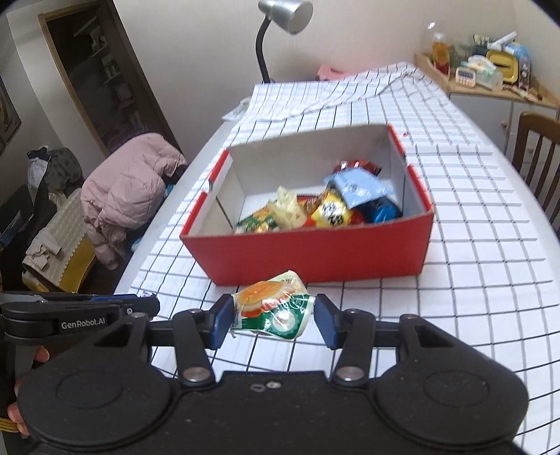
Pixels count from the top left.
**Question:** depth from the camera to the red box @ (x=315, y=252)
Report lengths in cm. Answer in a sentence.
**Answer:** Measured from the camera, the red box @ (x=315, y=252) is 27.5 cm away.

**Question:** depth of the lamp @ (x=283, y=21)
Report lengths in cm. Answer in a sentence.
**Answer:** Measured from the camera, the lamp @ (x=283, y=21) is 61.1 cm away.

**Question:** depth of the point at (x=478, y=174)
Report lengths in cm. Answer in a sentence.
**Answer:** Measured from the camera, the point at (x=478, y=174) is 37.3 cm away.

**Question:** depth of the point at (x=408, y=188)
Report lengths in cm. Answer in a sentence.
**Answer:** Measured from the camera, the point at (x=408, y=188) is 29.4 cm away.

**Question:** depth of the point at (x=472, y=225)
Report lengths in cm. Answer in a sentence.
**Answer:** Measured from the camera, the point at (x=472, y=225) is 31.2 cm away.

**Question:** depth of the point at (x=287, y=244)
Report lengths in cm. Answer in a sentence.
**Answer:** Measured from the camera, the point at (x=287, y=244) is 27.0 cm away.

